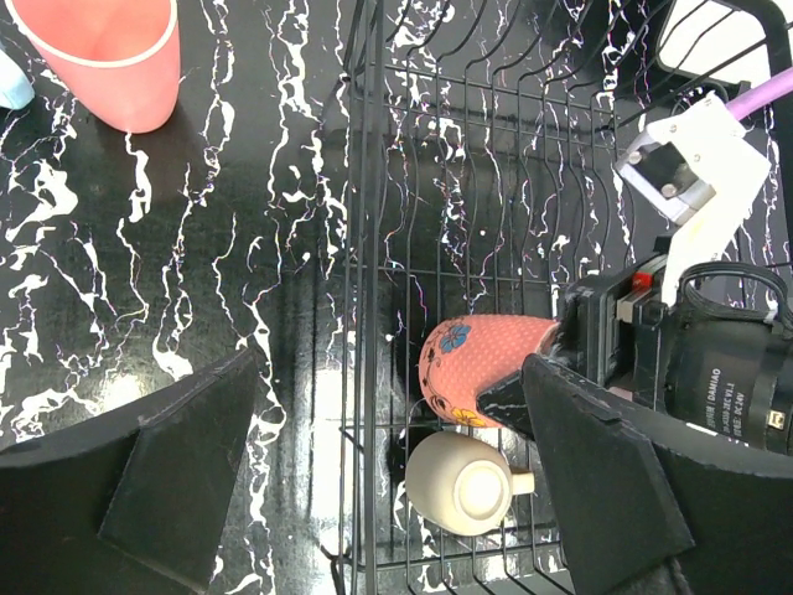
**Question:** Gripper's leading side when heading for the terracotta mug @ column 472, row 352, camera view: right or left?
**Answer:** Right.

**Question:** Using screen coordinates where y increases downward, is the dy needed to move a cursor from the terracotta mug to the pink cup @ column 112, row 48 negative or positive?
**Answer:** Negative.

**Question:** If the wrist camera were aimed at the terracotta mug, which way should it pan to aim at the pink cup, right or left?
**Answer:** Left.

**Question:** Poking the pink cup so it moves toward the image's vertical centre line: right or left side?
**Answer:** Left.

